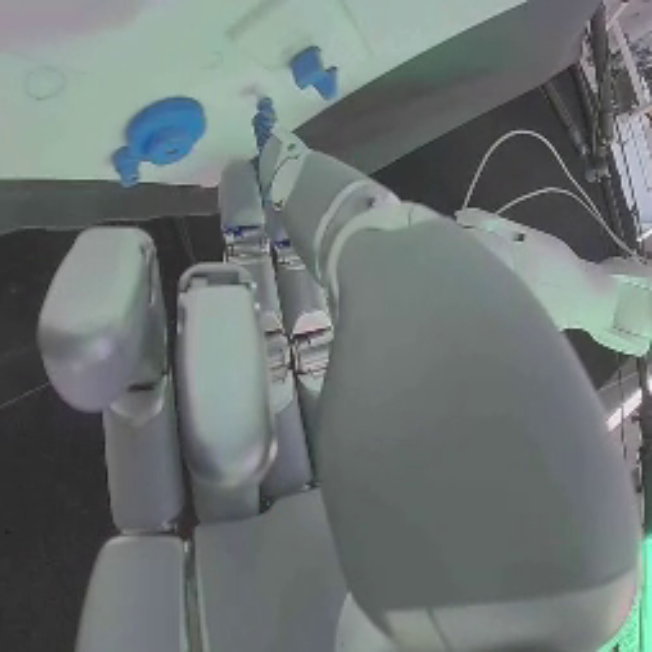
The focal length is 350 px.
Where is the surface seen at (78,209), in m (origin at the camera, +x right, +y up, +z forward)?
(-0.243, 0.082, 0.285)

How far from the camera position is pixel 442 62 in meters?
0.33

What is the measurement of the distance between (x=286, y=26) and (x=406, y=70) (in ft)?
0.58

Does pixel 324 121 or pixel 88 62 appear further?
pixel 324 121

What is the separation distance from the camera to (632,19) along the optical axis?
1.71 meters

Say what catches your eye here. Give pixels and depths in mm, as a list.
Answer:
- gear (160, 134): 224 mm

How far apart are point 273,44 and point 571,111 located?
2.331ft

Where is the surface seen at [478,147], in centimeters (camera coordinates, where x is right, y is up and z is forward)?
(31.9, 30.0, 64.1)

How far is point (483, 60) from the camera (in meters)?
0.35

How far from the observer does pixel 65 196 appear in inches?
9.91

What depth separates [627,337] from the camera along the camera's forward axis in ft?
1.21

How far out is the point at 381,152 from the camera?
611 mm

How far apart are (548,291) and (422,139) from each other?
0.41 meters

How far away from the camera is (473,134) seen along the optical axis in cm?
63.9

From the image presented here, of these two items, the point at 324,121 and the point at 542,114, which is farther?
the point at 542,114

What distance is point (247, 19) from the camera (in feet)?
0.57

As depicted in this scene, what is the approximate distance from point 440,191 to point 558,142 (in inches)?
11.10

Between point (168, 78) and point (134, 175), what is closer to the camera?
point (168, 78)
